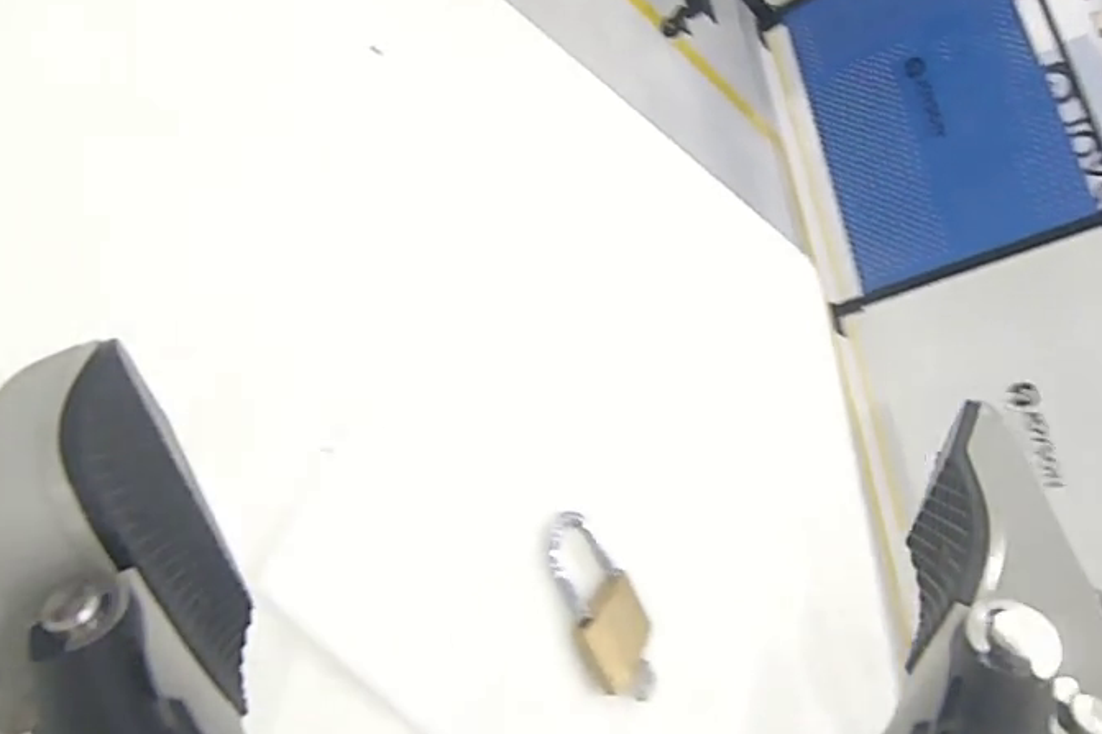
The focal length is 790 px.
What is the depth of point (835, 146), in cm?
341.6
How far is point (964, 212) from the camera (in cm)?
306.5
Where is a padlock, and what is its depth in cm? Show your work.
Pixel: (613, 628)
Opposite edges: (572, 513), (635, 696)
Span in the image = sqrt((635 - 572)**2 + (696 - 513)**2) = 194 px
Actual span ~ 9.0 cm
Distance from the camera = focal length * actual span / span in the image = 790 * 9.0 / 194 = 36.6 cm
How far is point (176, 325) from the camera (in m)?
0.226
